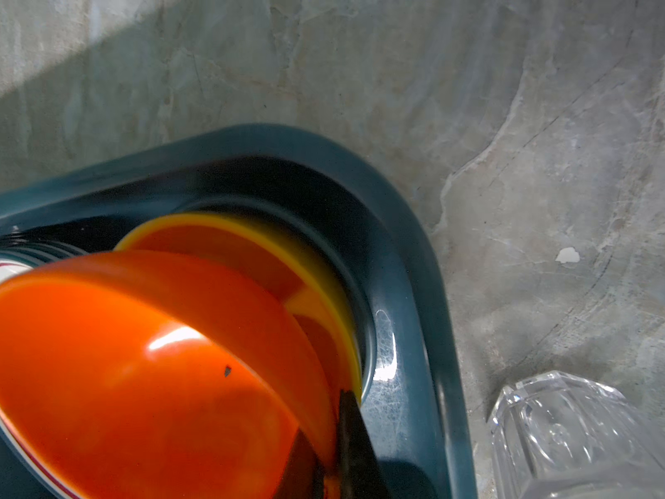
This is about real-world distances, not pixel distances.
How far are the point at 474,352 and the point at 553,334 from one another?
0.036m

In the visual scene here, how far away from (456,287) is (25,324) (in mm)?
167

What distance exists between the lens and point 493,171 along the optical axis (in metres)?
0.124

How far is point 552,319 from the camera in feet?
0.443

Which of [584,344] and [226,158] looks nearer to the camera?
[226,158]

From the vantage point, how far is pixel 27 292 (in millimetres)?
79

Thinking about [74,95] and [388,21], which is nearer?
[388,21]

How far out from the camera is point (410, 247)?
0.069 metres

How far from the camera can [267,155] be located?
0.072 metres

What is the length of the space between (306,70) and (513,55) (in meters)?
0.086

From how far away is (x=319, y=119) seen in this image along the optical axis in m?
0.136

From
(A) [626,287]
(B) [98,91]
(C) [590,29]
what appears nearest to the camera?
(C) [590,29]

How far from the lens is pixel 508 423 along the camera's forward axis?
5.72 inches

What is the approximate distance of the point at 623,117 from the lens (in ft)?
0.354

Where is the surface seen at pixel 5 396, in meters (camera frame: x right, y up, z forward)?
(-0.108, -0.045, 0.092)

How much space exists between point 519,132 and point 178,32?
16.9 centimetres

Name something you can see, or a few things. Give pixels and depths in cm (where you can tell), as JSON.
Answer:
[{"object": "orange bowl", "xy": [136, 367], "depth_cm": 11.6}, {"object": "yellow bowl", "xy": [299, 248]}]

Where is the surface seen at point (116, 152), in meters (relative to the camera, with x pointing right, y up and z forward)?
(-0.134, 0.056, 0.173)
